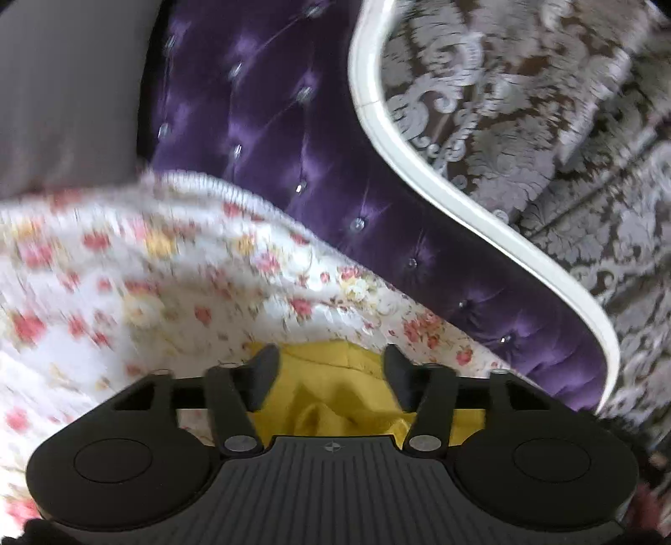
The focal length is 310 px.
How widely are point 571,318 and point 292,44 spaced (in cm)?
58.3

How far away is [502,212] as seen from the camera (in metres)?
0.413

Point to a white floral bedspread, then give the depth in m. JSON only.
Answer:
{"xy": [168, 285], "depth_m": 0.216}

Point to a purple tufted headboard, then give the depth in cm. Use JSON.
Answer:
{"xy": [302, 176], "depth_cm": 39.1}

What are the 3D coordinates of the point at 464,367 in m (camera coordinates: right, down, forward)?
(0.172, 0.114, 0.368)

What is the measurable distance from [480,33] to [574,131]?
18.7cm

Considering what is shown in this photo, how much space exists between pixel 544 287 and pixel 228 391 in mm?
486

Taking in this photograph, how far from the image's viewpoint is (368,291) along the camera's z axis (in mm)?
350

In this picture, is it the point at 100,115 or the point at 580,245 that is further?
the point at 580,245

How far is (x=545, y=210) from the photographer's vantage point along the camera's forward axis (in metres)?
0.403

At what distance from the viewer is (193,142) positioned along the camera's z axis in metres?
0.356

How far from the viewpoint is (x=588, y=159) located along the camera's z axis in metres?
0.334

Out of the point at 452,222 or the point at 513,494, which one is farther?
the point at 452,222

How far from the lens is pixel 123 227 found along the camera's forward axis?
22.7 cm

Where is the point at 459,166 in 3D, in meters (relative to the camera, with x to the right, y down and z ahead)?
(0.195, -0.174, 0.429)

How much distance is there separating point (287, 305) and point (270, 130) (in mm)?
232

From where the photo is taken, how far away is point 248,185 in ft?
1.291

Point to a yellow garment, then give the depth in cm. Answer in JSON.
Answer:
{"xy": [336, 390], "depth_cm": 22.6}

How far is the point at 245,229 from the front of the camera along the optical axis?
0.322 meters

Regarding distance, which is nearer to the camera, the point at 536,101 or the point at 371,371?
the point at 371,371
